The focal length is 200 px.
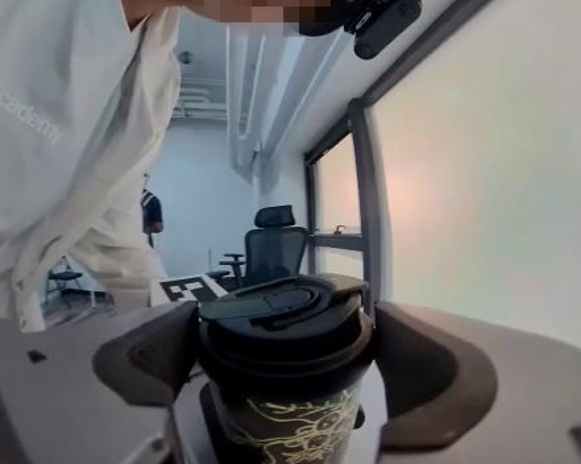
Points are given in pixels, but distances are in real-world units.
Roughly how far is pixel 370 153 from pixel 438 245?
0.64 metres

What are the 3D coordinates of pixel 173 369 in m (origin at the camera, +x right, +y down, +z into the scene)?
(-0.054, 0.067, 0.078)

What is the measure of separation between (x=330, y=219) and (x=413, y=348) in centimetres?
162.7

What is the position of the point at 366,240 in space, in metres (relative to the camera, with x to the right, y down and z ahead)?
(0.422, 0.052, 1.075)

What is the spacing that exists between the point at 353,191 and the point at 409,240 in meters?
0.54

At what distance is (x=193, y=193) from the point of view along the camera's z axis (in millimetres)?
2494

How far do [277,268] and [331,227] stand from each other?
56.9 cm

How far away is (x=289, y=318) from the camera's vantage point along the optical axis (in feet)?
0.30

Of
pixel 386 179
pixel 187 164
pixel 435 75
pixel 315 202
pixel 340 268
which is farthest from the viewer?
pixel 187 164

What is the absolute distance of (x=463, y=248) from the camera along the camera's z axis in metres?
0.63

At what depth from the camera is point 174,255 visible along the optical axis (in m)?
2.46

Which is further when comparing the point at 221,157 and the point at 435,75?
the point at 221,157

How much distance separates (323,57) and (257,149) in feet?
4.69

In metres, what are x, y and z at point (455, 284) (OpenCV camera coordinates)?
(0.641, 0.218, 0.659)

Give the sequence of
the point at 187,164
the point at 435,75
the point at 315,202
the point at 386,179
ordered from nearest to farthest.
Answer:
the point at 435,75, the point at 386,179, the point at 315,202, the point at 187,164

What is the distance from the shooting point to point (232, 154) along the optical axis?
2.32 meters

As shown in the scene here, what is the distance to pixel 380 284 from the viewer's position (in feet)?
3.42

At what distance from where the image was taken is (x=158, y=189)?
237.9 centimetres

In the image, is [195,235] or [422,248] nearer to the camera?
[422,248]

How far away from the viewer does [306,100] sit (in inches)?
48.96

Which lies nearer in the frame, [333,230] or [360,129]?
[360,129]

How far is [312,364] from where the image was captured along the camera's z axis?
7.9cm

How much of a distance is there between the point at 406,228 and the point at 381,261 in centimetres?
23.3
